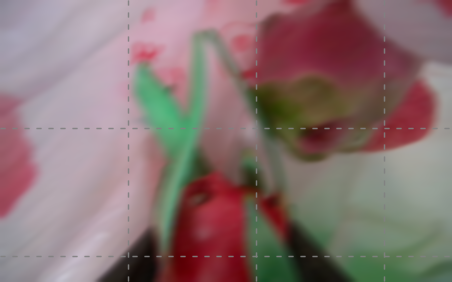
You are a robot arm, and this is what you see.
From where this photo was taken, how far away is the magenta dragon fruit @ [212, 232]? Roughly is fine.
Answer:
0.07 metres
